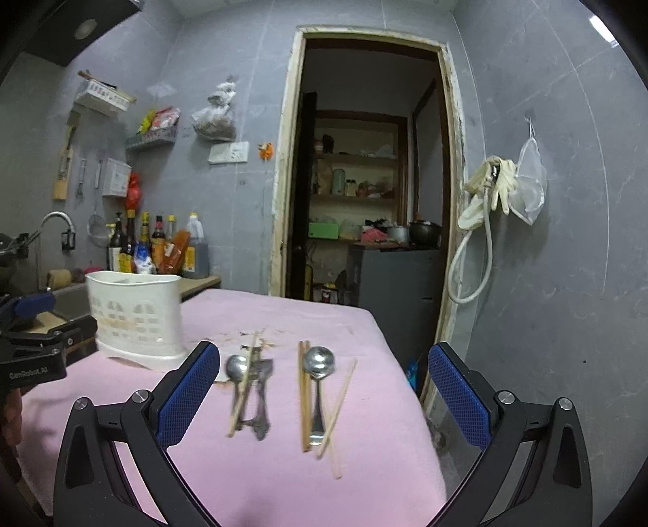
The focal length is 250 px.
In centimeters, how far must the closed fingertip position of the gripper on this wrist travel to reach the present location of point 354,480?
14.3

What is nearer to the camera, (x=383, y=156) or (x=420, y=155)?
(x=420, y=155)

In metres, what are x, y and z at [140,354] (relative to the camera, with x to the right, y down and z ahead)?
(-0.257, 0.118, 0.270)

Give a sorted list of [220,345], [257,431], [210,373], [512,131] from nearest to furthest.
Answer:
[210,373], [257,431], [220,345], [512,131]

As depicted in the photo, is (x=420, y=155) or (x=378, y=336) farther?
(x=420, y=155)

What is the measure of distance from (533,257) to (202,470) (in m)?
0.873

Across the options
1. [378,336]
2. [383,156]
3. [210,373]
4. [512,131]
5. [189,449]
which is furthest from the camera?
[383,156]

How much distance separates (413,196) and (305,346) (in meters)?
1.893

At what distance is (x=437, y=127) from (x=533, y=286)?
1.289m

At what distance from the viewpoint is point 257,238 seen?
932 mm

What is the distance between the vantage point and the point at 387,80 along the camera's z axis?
160.3cm

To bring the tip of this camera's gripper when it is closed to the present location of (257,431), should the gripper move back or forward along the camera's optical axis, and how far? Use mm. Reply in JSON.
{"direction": "forward", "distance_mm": 79}

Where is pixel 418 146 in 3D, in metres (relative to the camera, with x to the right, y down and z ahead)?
(0.808, -1.029, 1.769)

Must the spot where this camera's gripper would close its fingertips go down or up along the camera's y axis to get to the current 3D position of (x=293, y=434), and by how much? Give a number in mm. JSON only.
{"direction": "down", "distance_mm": 127}

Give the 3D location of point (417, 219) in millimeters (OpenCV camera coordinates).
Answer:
(777, -420, 1888)

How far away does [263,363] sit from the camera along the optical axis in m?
0.345

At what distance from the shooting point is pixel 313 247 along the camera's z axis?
2.212 m

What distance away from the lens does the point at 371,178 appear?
2.152 meters

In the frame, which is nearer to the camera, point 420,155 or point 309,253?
point 420,155

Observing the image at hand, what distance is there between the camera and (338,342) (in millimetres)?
432

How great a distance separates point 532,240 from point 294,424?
791 millimetres

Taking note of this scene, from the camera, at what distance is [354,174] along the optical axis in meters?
2.156

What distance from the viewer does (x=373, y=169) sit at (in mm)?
2142

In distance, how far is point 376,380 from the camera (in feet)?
1.015

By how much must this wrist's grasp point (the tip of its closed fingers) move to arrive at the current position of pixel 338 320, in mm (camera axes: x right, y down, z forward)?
(37, 75, 427)

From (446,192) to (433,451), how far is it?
102.9cm

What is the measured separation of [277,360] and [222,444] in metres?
0.185
